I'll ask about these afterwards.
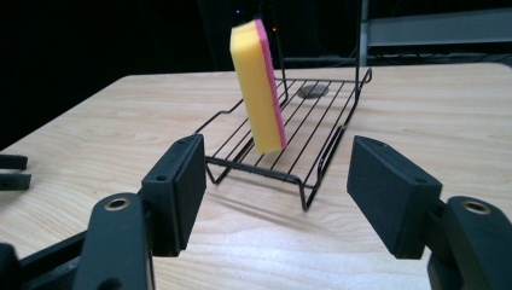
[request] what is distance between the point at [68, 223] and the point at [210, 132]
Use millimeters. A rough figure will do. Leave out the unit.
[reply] 205
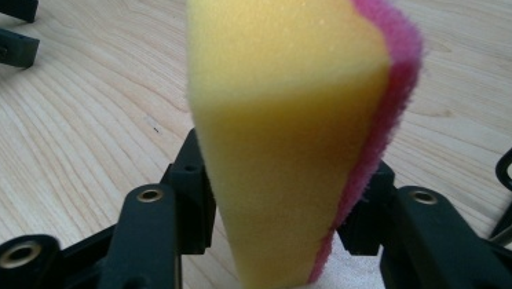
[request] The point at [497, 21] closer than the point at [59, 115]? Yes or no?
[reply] no
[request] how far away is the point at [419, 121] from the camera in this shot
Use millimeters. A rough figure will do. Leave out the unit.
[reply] 168
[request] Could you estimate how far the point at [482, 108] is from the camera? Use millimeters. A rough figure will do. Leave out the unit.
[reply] 173
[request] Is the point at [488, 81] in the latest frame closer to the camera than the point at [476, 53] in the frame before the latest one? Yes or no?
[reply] yes
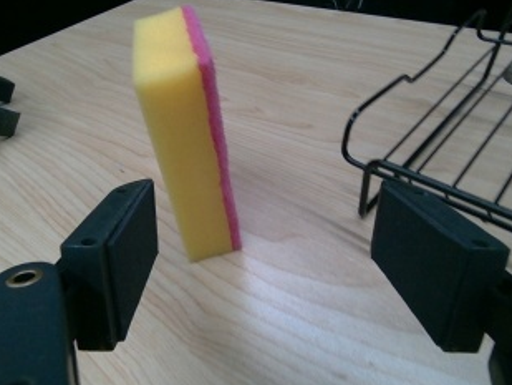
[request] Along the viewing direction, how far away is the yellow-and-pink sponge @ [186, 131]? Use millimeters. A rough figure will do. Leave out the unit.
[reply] 140
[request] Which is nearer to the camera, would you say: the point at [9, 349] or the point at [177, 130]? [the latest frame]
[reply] point at [9, 349]
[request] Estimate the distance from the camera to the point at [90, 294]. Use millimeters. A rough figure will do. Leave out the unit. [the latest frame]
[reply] 68
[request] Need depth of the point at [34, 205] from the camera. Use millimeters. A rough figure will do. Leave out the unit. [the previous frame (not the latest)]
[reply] 147
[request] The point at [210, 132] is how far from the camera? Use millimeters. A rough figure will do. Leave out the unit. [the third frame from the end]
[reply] 386
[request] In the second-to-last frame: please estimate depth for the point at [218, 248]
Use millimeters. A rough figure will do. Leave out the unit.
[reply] 131
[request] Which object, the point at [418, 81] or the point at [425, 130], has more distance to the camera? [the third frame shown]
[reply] point at [418, 81]
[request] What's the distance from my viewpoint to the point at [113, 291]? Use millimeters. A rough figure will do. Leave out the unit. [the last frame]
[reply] 70
